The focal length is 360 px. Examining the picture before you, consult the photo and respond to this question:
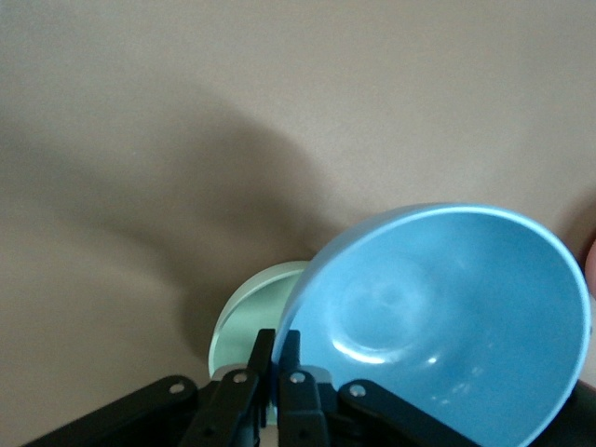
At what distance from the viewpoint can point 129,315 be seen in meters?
0.272

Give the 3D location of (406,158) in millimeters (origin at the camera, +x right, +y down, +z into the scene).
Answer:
(86, -56, 295)

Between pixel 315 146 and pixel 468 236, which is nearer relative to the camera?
pixel 468 236

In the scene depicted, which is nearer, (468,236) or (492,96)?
(468,236)

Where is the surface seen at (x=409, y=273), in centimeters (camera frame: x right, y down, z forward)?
(5.7, 2.4, 19.0)

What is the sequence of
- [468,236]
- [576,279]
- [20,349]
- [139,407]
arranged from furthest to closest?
[20,349] > [468,236] > [576,279] > [139,407]

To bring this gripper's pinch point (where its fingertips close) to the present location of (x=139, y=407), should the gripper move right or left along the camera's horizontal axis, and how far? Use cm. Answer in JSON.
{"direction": "left", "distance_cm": 3.5}

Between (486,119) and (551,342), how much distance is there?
0.208 m

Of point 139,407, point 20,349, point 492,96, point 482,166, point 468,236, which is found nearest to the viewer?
point 139,407

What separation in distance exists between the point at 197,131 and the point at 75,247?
11.6cm

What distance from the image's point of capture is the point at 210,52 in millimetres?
232

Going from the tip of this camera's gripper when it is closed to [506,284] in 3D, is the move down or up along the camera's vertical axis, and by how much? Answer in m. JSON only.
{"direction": "up", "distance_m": 0.035}

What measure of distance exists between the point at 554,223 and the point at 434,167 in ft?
0.536

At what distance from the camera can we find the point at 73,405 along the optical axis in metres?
0.282

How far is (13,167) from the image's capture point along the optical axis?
0.222 metres

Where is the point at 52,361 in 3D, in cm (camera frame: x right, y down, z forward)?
(-18.5, 10.0, 26.6)

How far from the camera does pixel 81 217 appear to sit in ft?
0.792

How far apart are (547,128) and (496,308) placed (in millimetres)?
231

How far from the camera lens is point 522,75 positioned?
299mm

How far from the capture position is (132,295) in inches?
10.54

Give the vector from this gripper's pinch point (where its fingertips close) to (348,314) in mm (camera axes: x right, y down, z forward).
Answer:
(36, -15, 30)

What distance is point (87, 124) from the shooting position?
22.5cm

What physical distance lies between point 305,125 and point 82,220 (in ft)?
0.551

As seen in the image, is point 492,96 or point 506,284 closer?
point 506,284

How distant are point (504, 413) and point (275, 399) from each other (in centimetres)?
11.8

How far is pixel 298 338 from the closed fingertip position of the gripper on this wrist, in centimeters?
2.1

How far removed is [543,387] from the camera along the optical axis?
0.527 feet
